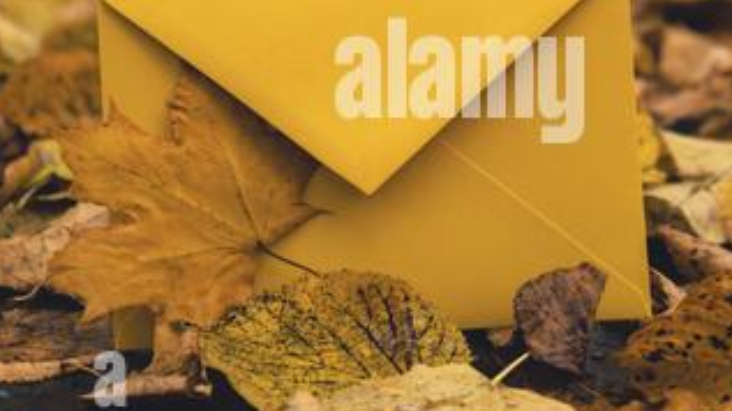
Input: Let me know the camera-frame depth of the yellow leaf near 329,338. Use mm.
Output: 545
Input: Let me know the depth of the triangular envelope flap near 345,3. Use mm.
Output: 573
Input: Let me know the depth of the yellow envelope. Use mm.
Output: 580
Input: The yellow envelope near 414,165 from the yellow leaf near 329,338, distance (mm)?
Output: 64
